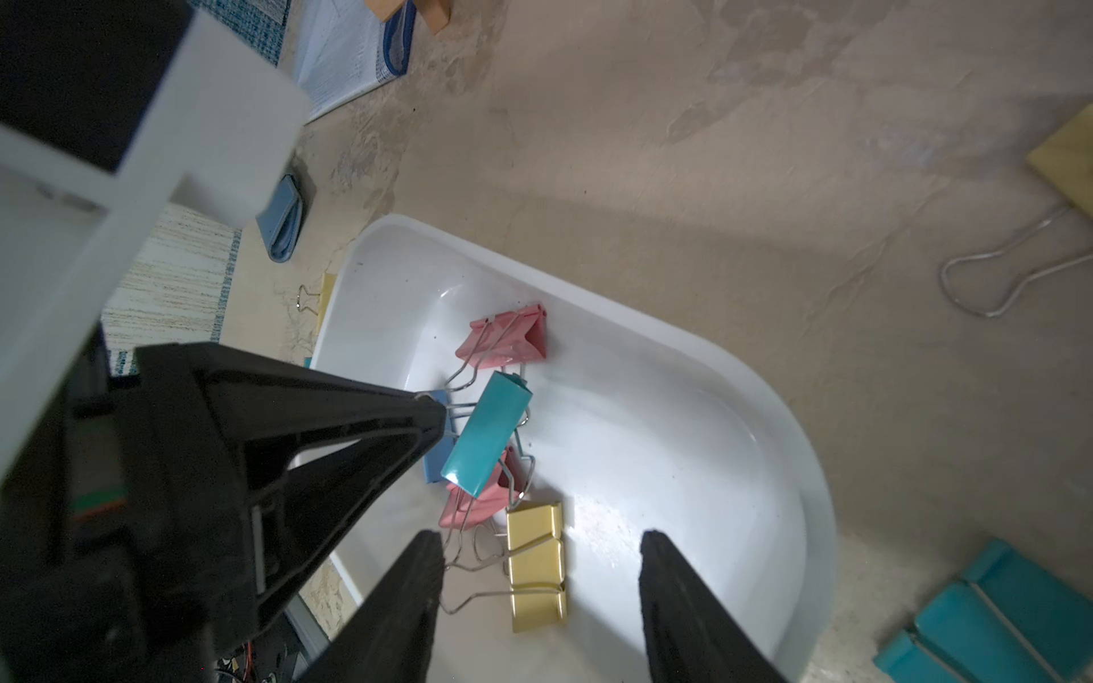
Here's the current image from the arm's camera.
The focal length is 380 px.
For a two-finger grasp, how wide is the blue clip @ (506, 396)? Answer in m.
0.020 m
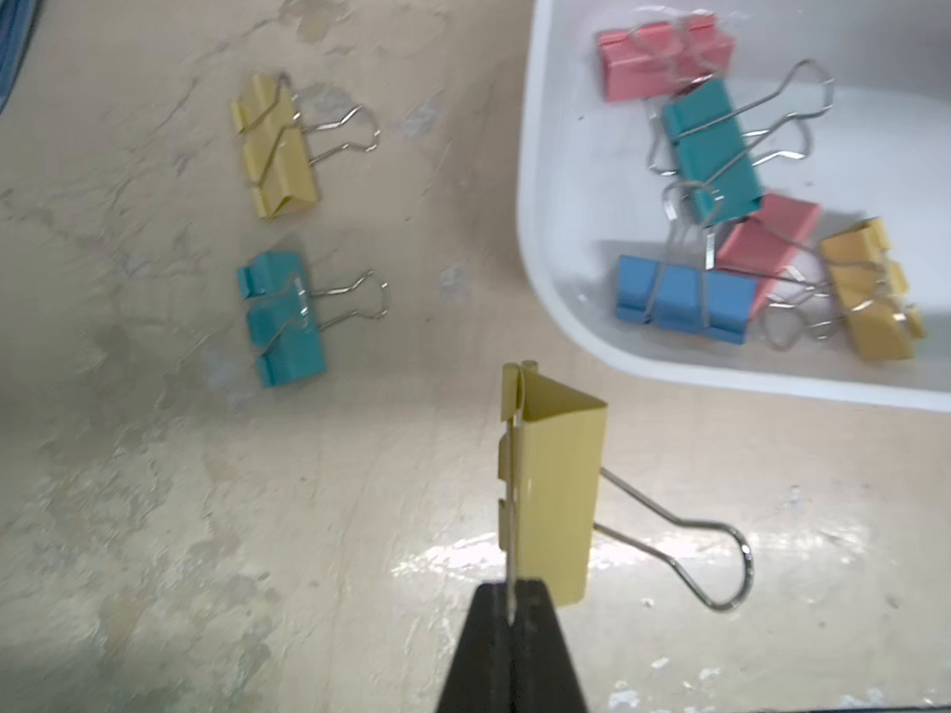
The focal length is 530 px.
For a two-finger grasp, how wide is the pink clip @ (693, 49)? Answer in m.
0.029 m
